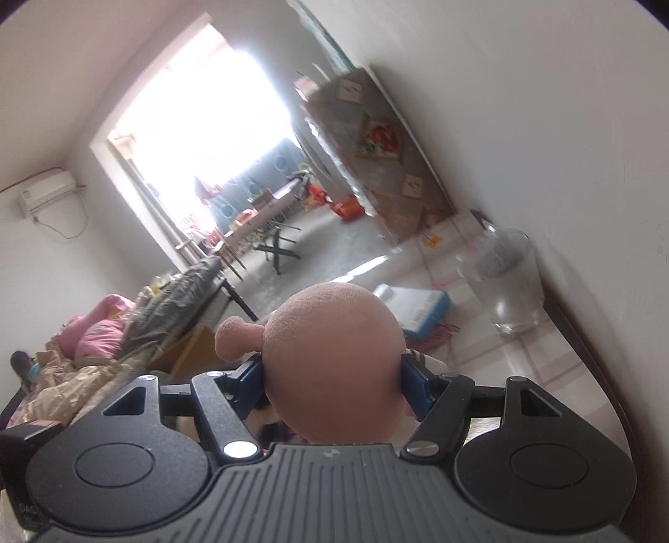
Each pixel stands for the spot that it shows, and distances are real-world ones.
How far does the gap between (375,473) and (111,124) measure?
3903 mm

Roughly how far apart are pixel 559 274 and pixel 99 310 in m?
1.742

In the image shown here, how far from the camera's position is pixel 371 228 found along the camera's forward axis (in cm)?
200.3

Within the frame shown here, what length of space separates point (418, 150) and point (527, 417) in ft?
2.569

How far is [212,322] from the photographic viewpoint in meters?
1.503

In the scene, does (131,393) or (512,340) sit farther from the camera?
(512,340)

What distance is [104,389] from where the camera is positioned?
0.780 m

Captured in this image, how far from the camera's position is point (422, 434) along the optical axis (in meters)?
0.063

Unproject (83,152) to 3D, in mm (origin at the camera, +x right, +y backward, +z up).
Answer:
(-2834, -2457, 1502)

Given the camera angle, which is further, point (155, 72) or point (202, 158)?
point (202, 158)

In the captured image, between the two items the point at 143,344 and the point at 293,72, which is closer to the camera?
the point at 143,344

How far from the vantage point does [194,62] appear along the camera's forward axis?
2.737m

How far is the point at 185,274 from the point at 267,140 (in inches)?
106.88

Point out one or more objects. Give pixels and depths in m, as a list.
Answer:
- pink plush toy [335, 355]: 0.110 m

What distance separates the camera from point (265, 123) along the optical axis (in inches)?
129.93

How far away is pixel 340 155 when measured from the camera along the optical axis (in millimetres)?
752

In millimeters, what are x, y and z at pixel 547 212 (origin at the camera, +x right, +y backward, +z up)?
(170, -201, 57)

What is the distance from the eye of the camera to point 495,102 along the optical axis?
0.181 metres
